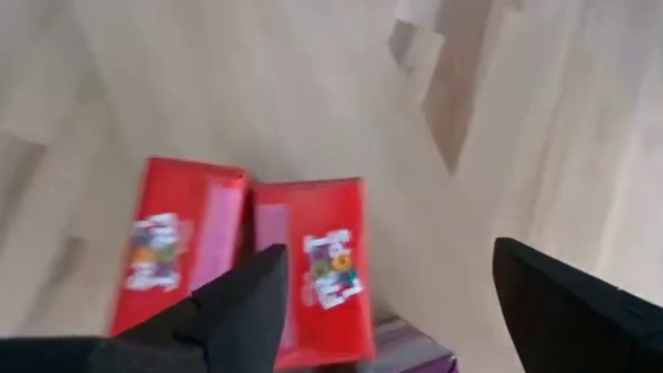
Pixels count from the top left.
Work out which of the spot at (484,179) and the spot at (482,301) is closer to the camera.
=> The spot at (482,301)
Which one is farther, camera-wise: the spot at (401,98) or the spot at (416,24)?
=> The spot at (416,24)
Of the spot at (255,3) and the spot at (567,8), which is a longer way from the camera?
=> The spot at (567,8)
